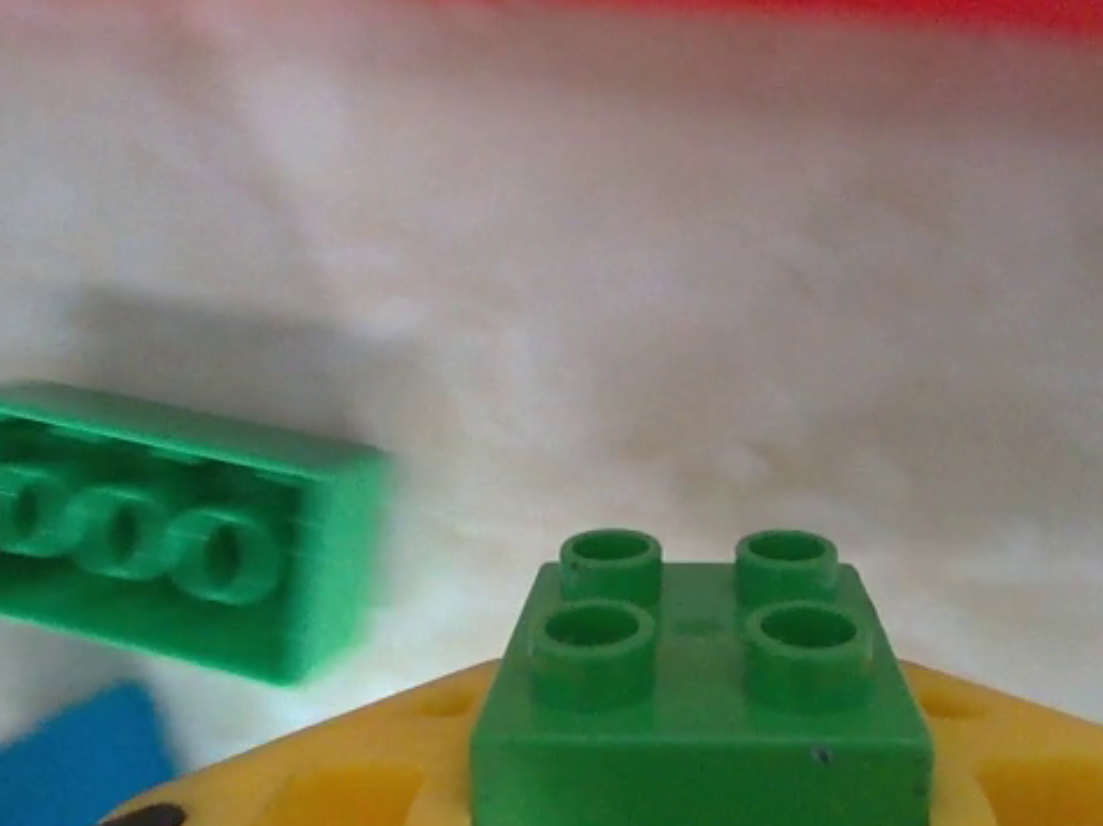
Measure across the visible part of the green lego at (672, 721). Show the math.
Physical size: about 2.8 cm
Edge pixels: (478, 721), (922, 721)
Apparent size = 922 - 478 = 444 px
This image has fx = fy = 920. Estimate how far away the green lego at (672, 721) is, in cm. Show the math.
Depth = focal length * physical size / apparent size = 920 * 2.8 / 444 = 5.8 cm
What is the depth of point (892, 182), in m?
0.132
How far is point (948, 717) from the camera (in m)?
0.075
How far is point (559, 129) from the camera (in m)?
0.139
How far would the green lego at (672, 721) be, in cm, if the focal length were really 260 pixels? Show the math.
Depth = focal length * physical size / apparent size = 260 * 2.8 / 444 = 1.6 cm
